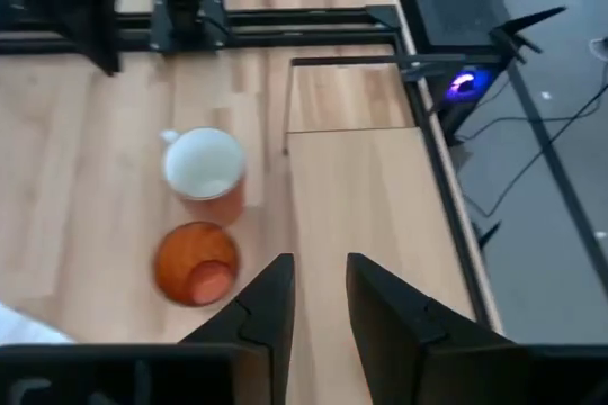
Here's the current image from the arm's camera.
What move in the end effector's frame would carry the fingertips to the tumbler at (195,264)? Left 0.126 metres, down 0.166 metres, forward 0.292 metres.
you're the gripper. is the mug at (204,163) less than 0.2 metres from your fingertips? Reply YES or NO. NO.
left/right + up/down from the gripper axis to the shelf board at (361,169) Right 0.086 metres, down 0.075 metres.
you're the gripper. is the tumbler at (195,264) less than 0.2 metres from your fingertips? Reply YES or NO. NO.
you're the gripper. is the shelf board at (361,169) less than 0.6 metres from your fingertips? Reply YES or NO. YES.
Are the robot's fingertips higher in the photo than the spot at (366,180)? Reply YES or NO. NO.
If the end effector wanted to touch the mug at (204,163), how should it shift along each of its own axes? Left 0.109 metres, down 0.045 metres, forward 0.309 metres.
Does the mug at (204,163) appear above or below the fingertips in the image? Above.
